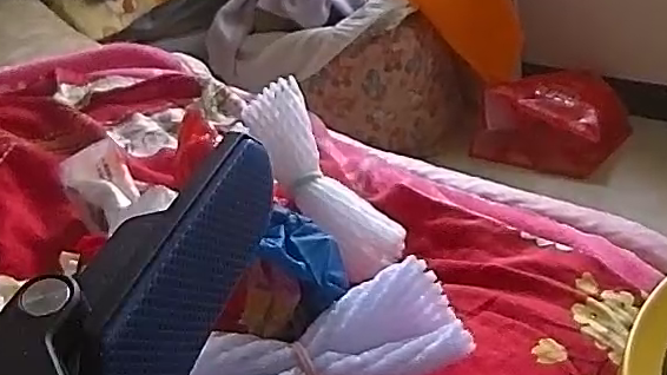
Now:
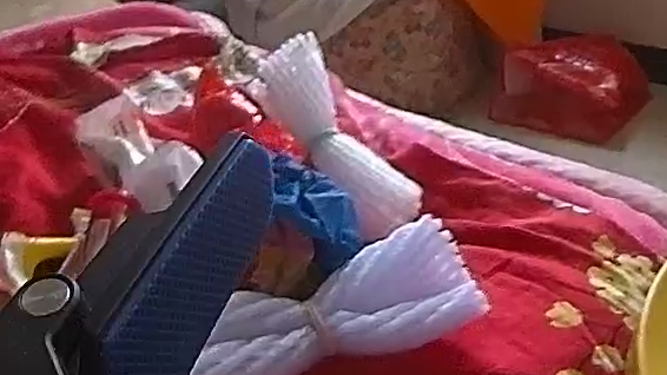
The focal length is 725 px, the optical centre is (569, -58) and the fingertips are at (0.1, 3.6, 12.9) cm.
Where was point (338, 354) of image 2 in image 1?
out of view
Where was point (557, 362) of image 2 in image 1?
out of view
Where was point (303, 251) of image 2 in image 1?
[290, 294]
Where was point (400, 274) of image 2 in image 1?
[385, 315]
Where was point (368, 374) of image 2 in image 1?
out of view
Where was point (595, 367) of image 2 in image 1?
out of view
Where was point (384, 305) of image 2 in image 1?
[371, 346]
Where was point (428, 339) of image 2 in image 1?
out of view
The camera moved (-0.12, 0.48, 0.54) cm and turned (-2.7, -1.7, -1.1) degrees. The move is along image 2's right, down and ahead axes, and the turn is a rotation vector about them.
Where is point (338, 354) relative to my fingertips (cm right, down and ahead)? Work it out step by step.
Match in image 1: out of view, so can't triangulate
Estimated depth: about 27.9 cm
Right of the camera: about -10.5 cm
Down from the camera: about 18.8 cm
Offset = (right, down, depth) - fingertips = (-10.5, 18.8, 27.9) - (0.1, 3.6, 12.9) = (-10.6, 15.2, 15.0) cm
Between the fingers? no
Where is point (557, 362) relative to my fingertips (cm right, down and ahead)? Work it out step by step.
Match in image 1: out of view, so can't triangulate
Estimated depth: about 29.9 cm
Right of the camera: about -0.6 cm
Down from the camera: about 19.7 cm
Offset = (right, down, depth) - fingertips = (-0.6, 19.7, 29.9) - (0.1, 3.6, 12.9) = (-0.7, 16.1, 17.0) cm
Between the fingers? no
